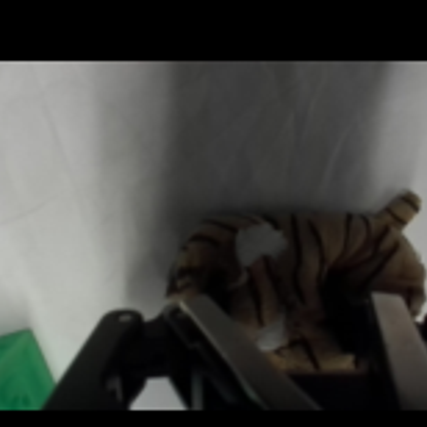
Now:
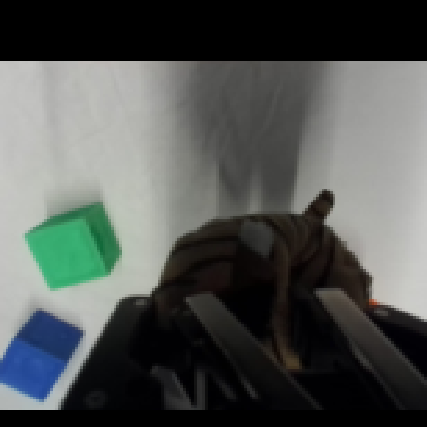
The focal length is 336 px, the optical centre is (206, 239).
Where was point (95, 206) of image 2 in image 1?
[16, 343]
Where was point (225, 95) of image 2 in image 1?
[246, 159]
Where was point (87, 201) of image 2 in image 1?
[6, 327]
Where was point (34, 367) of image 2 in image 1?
out of view
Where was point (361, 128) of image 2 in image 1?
out of view
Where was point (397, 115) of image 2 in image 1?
out of view
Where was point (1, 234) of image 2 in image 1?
out of view
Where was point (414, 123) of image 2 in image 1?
out of view
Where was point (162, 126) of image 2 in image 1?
[136, 207]
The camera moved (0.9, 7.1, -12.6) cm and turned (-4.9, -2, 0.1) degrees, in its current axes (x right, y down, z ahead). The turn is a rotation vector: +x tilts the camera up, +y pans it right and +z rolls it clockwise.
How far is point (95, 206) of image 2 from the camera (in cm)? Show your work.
In image 1: (16, 343)
Lens distortion: small
With the camera's turn undone = (16, 343) rotated by (4.9, 2, -0.1) degrees = (35, 311)
Parallax in y = 311 - 206 = 105 px
Pixels from centre = 311 - 239 = 72 px
Depth = (focal length × move down - pixels from centre × move ahead) / parallax = (336 × 7.1 - 72 × (-12.6)) / 105 = (2385.6 - (-907.2)) / 105 = 3292.8 / 105 = 31.4 cm
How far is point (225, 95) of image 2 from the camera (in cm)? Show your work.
In image 1: (246, 159)
Lens distortion: small
With the camera's turn undone = (246, 159) rotated by (4.9, 2, -0.1) degrees = (259, 127)
Parallax in x = 259 - 225 = 34 px
Pixels from centre = 259 - 206 = 53 px
Depth = (focal length × move right - pixels from centre × move ahead) / parallax = (336 × 0.9 - 53 × (-12.6)) / 34 = (302.4 - (-667.8)) / 34 = 970.2 / 34 = 28.5 cm
